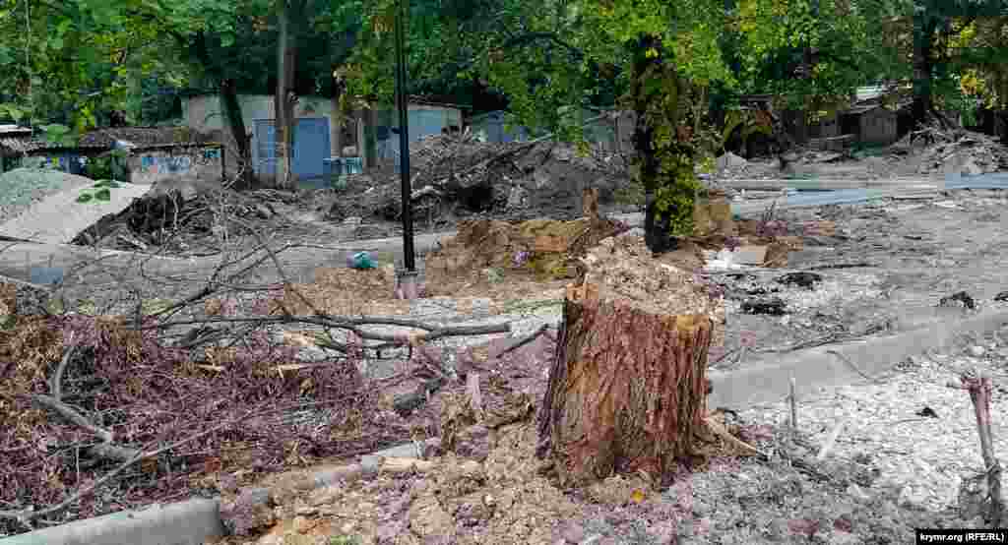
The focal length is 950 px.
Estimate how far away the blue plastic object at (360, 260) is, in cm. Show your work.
Opposite edges: (347, 261), (376, 261)
Physical size ≈ 35.2 cm
Size in the image = 376 − 347 = 29 px
Depth = focal length × physical size / size in the image = 950 × 35.2 / 29 = 1153.1 cm
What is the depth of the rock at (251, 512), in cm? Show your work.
Opposite edges: (219, 512), (275, 512)
Physical size ≈ 22.3 cm
Size in the image = 275 − 219 = 56 px
Depth = focal length × physical size / size in the image = 950 × 22.3 / 56 = 378.3 cm
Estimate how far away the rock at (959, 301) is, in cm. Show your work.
Opposite edges: (938, 300), (976, 304)
Physical size ≈ 29.9 cm
Size in the image = √((976 − 938)² + (304 − 300)²) = 38 px
Depth = focal length × physical size / size in the image = 950 × 29.9 / 38 = 747.5 cm
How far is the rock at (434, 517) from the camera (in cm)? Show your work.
Opposite edges: (431, 495), (431, 544)
Physical size ≈ 18.7 cm
Size in the image = 544 − 495 = 49 px
Depth = focal length × physical size / size in the image = 950 × 18.7 / 49 = 362.6 cm
